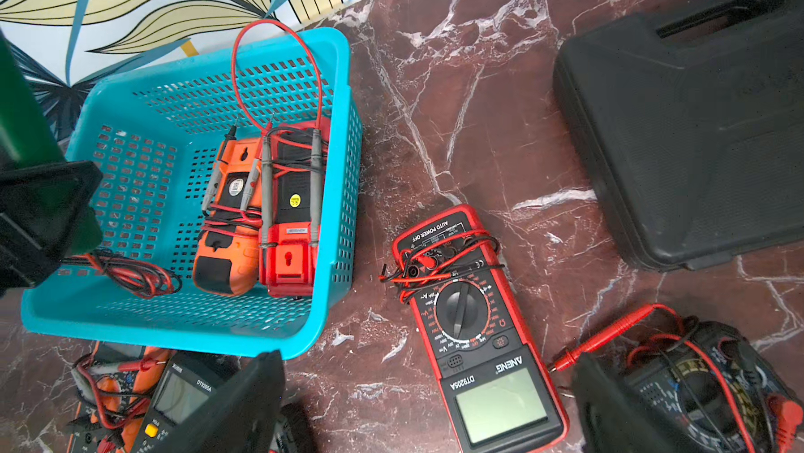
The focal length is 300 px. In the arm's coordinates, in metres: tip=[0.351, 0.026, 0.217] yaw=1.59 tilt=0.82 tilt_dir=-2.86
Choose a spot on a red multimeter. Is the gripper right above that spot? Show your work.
Red multimeter: at (484, 339)
Going straight down, the gripper lands at: (478, 328)
Error right in the image ≈ 0.005 m
Error up in the image ≈ -0.008 m
Image right, in the arm's axes = (cos(yaw), sin(yaw)) = (cos(1.59), sin(1.59)) = (-0.019, 1.000)
Image up, in the arm's axes = (-sin(yaw), cos(yaw)) = (-1.000, -0.019)
Move = error right · image right + error up · image up = 0.005 · (-0.019, 1.000) + (-0.008) · (-1.000, -0.019) = (0.008, 0.005) m
Target = tip + move = (0.351, 0.026) + (0.008, 0.005) = (0.359, 0.031) m
Distance to move = √(0.008² + 0.005²) = 0.009 m
Lined up (within 0.02 m)? 0.009 < 0.02, so yes
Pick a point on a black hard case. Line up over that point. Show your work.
Black hard case: at (721, 130)
Going straight down, the gripper lands at: (478, 328)
Error right in the image ≈ 0.177 m
Error up in the image ≈ 0.127 m
Image right, in the arm's axes = (cos(yaw), sin(yaw)) = (cos(1.59), sin(1.59)) = (-0.019, 1.000)
Image up, in the arm's axes = (-sin(yaw), cos(yaw)) = (-1.000, -0.019)
Move = error right · image right + error up · image up = 0.177 · (-0.019, 1.000) + 0.127 · (-1.000, -0.019) = (-0.130, 0.175) m
Target = tip + move = (0.351, 0.026) + (-0.130, 0.175) = (0.221, 0.201) m
Distance to move = √((-0.130)² + 0.175²) = 0.218 m
Lined up to begin with (within 0.02 m)? 0.218 ≥ 0.02, so no
